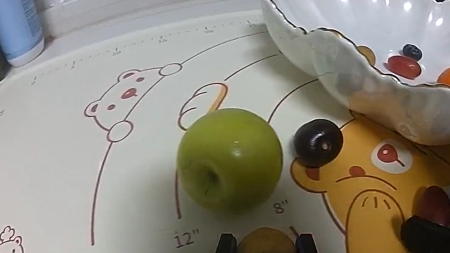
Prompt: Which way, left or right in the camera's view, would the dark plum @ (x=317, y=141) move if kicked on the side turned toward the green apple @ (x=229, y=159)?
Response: Right.

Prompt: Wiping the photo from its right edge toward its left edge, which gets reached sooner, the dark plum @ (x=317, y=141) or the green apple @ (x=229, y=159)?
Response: The dark plum.

